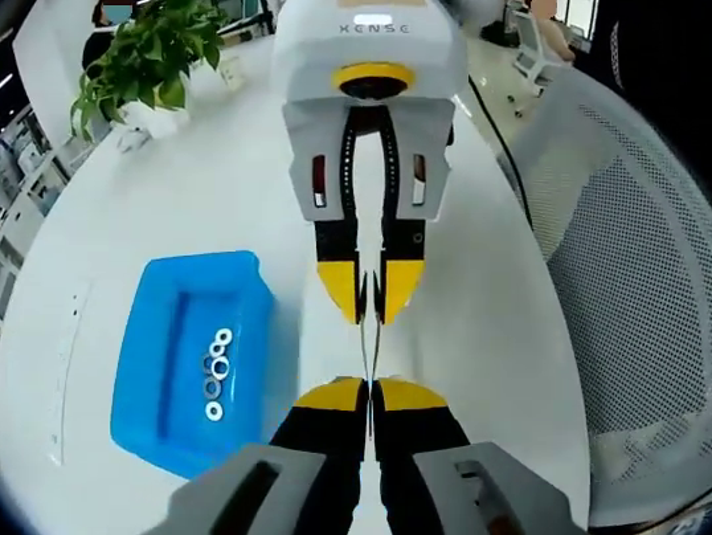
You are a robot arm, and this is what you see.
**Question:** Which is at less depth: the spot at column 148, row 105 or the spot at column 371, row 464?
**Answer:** spot at column 371, row 464

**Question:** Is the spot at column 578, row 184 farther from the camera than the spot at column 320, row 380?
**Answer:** yes

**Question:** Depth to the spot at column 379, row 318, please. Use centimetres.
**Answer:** 16.4

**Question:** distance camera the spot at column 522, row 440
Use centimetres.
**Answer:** 14.6

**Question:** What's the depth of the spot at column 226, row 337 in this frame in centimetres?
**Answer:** 21.4

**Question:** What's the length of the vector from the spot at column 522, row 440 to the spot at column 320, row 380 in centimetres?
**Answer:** 15.7

